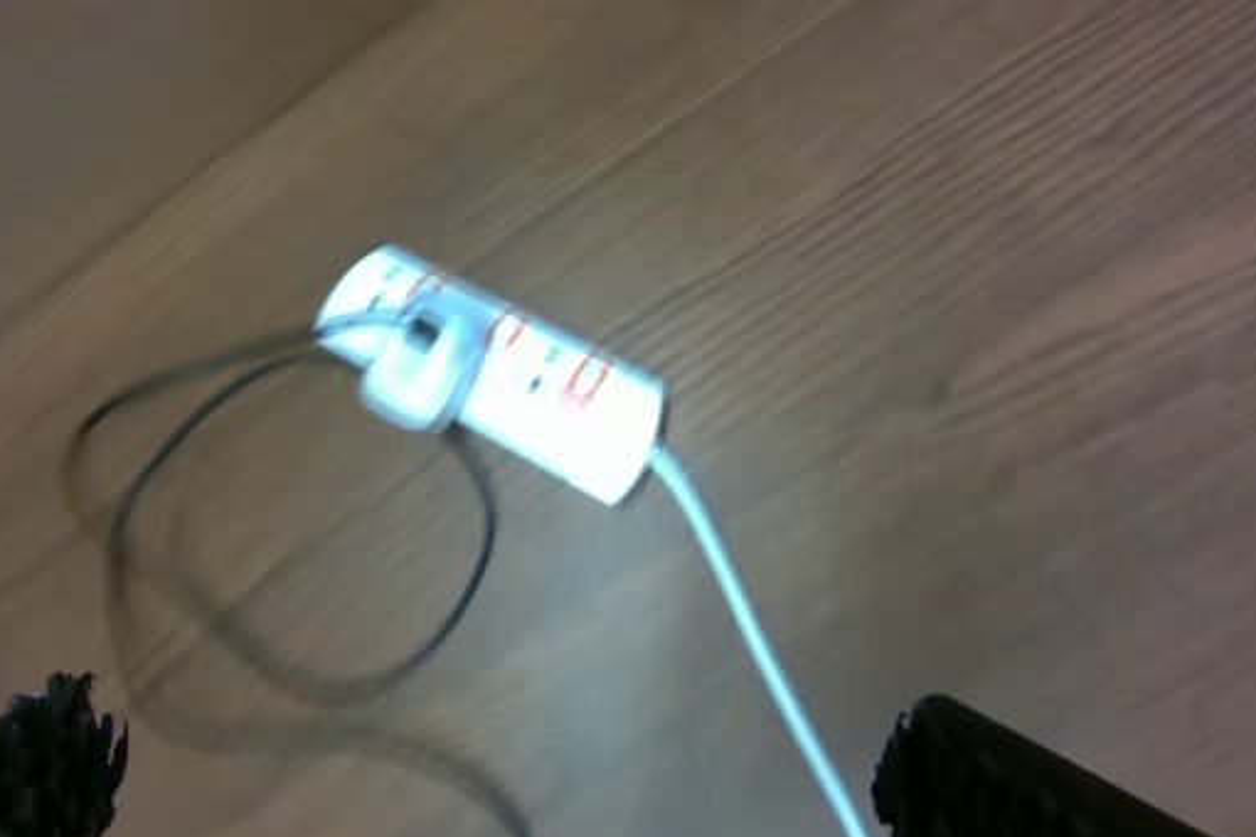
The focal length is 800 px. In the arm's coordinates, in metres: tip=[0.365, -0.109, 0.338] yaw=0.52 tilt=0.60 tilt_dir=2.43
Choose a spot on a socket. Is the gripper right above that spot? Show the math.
Socket: pixel (523, 382)
Going straight down, the gripper lands at: (663, 592)
Gap right in the image: about -0.072 m
Gap up in the image: about 0.112 m
Image right, in the arm's axes = (cos(yaw), sin(yaw)) = (cos(0.52), sin(0.52)) = (0.868, 0.497)
Image up, in the arm's axes = (-sin(yaw), cos(yaw)) = (-0.497, 0.868)
Move = gap right * image right + gap up * image up = -0.072 * (0.868, 0.497) + 0.112 * (-0.497, 0.868) = (-0.118, 0.061) m
Target = tip + move = (0.365, -0.109) + (-0.118, 0.061) = (0.247, -0.048) m
Length of the move = sqrt((-0.118)^2 + 0.061^2) = 0.133 m
Lined up (within 0.02 m)? 0.133 >= 0.02, so no
